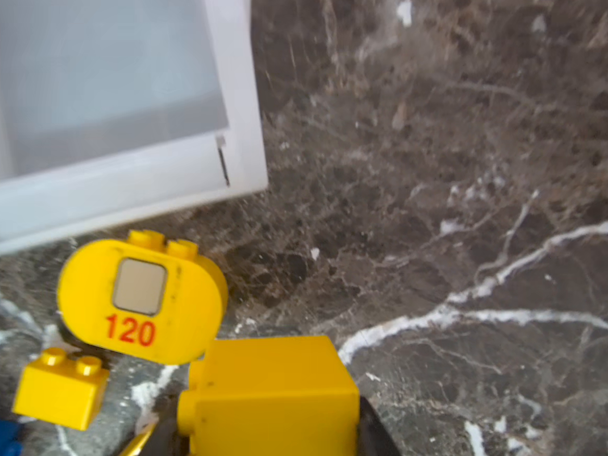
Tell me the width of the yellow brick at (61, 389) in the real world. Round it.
3 cm.
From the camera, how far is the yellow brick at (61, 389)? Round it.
15 cm.
